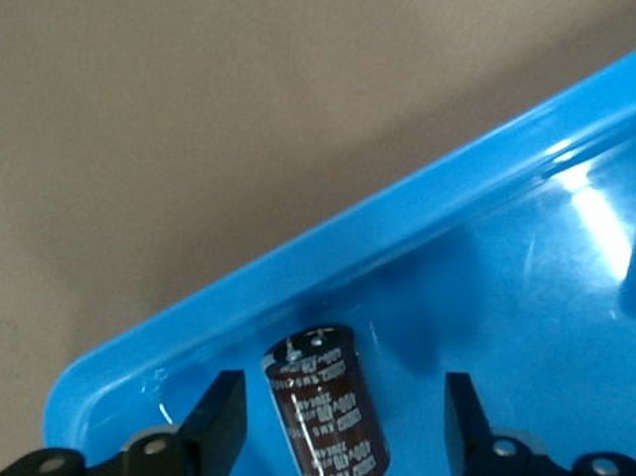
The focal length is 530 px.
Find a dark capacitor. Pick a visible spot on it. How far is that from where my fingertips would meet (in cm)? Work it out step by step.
Where the fingertips would meet: pixel (343, 414), depth ≈ 16.4 cm
Dark capacitor: pixel (328, 414), depth ≈ 15.3 cm
Forward = object depth − fingertip depth = 15.3 − 16.4 = -1.1 cm
Right of the fingertips ≈ -0.4 cm
Down from the fingertips ≈ -0.4 cm
Straight-line distance = √(forward² + right² + down²) = √((-1.1)² + (-0.4)² + (-0.4)²) = 1.2 cm
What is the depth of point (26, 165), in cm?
17.6
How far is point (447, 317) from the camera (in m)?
0.167
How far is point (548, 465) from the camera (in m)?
0.116
